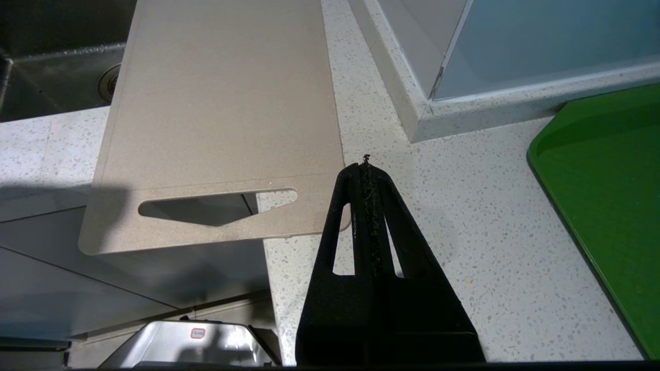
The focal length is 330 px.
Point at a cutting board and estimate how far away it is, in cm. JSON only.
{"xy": [216, 129], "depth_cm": 35.6}
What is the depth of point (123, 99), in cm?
37.2
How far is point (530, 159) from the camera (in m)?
0.34
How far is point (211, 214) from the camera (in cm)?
32.4
